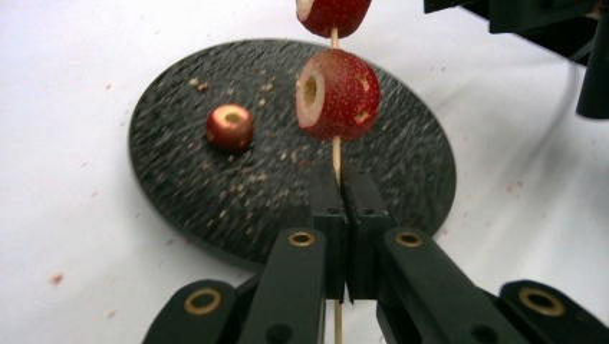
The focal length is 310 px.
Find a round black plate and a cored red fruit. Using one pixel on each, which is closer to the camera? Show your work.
Round black plate: pixel (231, 197), depth ≈ 17.3 cm
Cored red fruit: pixel (336, 85), depth ≈ 8.1 cm
Depths: 8.1 < 17.3
Answer: cored red fruit
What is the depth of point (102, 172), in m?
0.183
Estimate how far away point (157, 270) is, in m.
0.154
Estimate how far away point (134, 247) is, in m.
0.159
